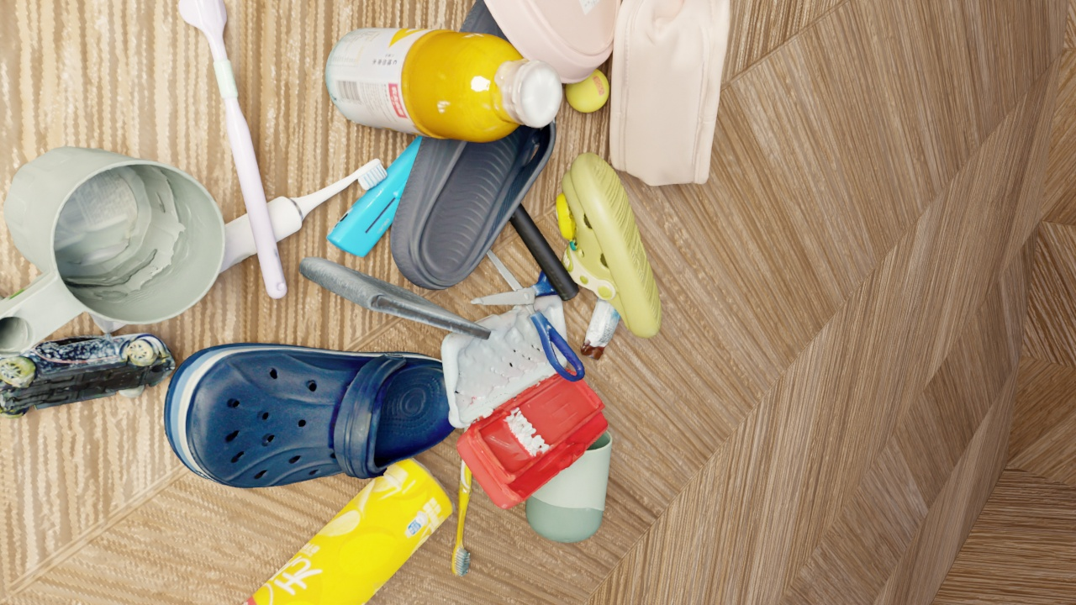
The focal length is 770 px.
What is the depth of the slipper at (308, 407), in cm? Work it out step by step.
Edge pixels: (164, 414), (448, 414)
True size across the view ≈ 21.0 cm
Size in the image = 448 - 164 = 284 px
Distance from the camera = focal length * true size / size in the image = 770 * 21.0 / 284 = 56.9 cm
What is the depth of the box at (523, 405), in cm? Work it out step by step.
Edge pixels: (484, 317), (552, 478)
True size across the view ≈ 15.7 cm
Size in the image = sqrt((552 - 484)^2 + (478 - 317)^2) = 175 px
Distance from the camera = focal length * true size / size in the image = 770 * 15.7 / 175 = 69.1 cm
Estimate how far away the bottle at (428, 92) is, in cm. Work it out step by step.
Edge pixels: (325, 73), (562, 95)
True size across the view ≈ 15.3 cm
Size in the image = sqrt((562 - 325)^2 + (95 - 73)^2) = 238 px
Distance from the camera = focal length * true size / size in the image = 770 * 15.3 / 238 = 49.5 cm
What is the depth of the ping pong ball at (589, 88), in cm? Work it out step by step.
Edge pixels: (567, 102), (608, 81)
True size across the view ≈ 4.2 cm
Size in the image = sqrt((608 - 567)^2 + (102 - 81)^2) = 46 px
Distance from the camera = focal length * true size / size in the image = 770 * 4.2 / 46 = 70.3 cm
